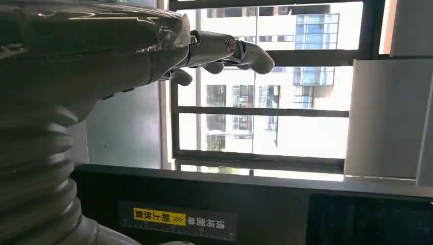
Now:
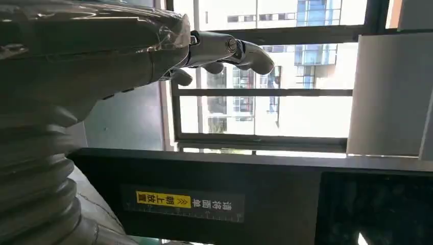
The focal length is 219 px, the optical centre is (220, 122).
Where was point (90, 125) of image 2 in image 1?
[92, 141]
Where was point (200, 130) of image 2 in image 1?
[198, 147]
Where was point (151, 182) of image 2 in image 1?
[148, 199]
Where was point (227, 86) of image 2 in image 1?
[226, 103]
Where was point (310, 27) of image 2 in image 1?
[308, 50]
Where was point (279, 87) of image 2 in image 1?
[277, 106]
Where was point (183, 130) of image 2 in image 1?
[181, 147]
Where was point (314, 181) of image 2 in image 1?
[303, 203]
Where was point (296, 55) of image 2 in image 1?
[295, 75]
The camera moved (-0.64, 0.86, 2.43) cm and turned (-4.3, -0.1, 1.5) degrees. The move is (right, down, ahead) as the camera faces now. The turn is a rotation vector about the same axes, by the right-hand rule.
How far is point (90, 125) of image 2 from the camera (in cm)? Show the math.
In image 1: (92, 141)
Lens distortion: small
With the camera's turn undone = (92, 141) rotated by (4.3, 0.1, -1.5) degrees = (93, 128)
Parallax in x = 93 - 90 = 3 px, too small to triangulate
Depth by eye ≈ 42.9 cm
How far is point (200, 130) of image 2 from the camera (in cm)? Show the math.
In image 1: (198, 147)
Lens distortion: small
With the camera's turn undone = (198, 147) rotated by (4.3, 0.1, -1.5) degrees = (199, 131)
Parallax in x = 199 - 200 = -1 px, too small to triangulate
Depth by eye ≈ 189.1 cm
